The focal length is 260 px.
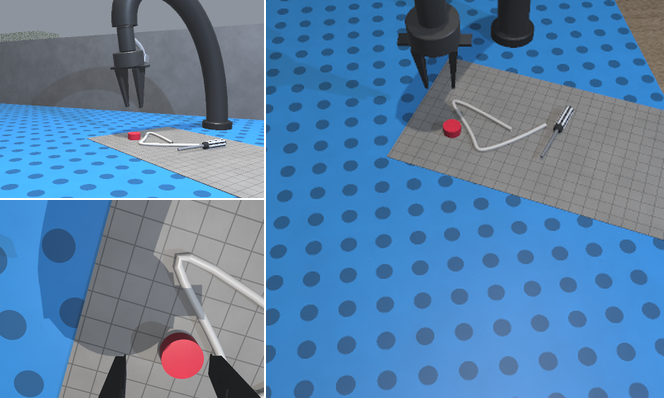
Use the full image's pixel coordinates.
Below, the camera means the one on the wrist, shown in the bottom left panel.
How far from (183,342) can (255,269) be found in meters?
0.08

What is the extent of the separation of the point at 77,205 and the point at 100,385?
14.1 cm

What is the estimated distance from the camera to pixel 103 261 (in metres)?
0.19

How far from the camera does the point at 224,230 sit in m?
0.19

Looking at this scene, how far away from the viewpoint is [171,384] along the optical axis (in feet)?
0.70

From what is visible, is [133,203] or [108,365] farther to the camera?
[108,365]

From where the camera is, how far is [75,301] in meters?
0.20

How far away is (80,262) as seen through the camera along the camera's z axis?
7.57 inches

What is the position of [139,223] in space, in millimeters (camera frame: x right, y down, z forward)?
(6, -54, 185)

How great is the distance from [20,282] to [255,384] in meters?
0.20

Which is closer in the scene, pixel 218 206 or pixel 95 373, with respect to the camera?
pixel 218 206

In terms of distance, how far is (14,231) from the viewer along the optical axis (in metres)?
0.19

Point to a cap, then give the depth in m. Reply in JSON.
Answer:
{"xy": [181, 355], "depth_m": 0.191}

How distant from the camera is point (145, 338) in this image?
0.670ft

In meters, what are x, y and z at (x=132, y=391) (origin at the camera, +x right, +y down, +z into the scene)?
(0.001, 0.076, 0.214)

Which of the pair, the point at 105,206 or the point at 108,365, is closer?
the point at 105,206

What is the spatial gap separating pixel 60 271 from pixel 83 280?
0.060 feet

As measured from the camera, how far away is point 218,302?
19.8 cm
